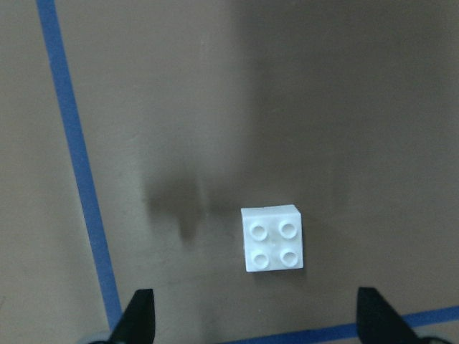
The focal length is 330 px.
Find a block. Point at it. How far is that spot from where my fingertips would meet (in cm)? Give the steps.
Where the fingertips would meet: at (257, 292), depth ≈ 16.0 cm
Block: at (273, 238), depth ≈ 17.4 cm
Ahead = object depth − fingertip depth = 17.4 − 16.0 = 1.4 cm
Right of the fingertips ≈ 1.0 cm
Down from the fingertips ≈ -2.3 cm
Straight-line distance = √(ahead² + right² + down²) = √(1.4² + 1.0² + (-2.3)²) = 2.9 cm
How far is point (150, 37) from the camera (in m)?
0.171
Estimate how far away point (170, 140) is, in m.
0.179
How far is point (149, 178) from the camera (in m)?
0.183
